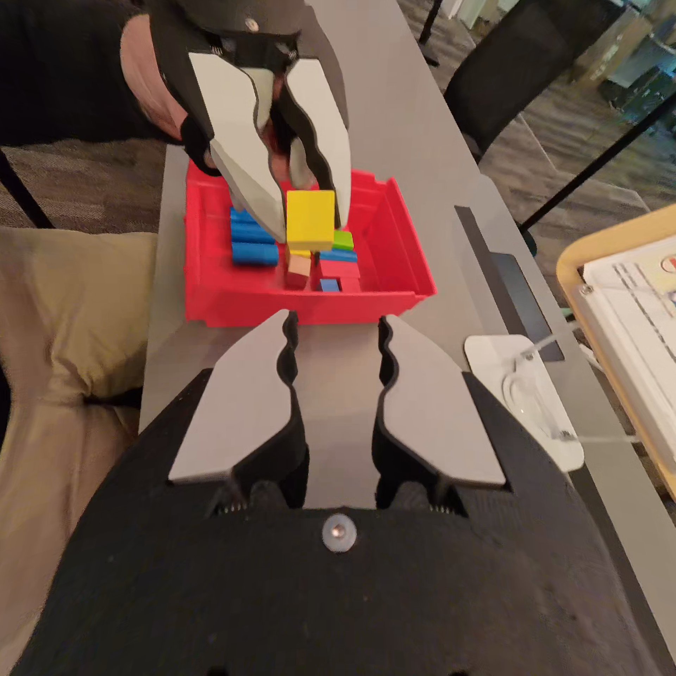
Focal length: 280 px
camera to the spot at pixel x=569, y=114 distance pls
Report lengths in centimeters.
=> 364cm or so.
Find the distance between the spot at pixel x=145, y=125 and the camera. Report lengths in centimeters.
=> 22cm from the camera.
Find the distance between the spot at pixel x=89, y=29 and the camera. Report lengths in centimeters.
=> Close to 19cm.
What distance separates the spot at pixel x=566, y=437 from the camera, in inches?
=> Close to 17in.
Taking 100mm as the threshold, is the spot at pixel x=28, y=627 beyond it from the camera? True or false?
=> True
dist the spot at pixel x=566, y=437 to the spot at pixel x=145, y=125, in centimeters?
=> Around 63cm.
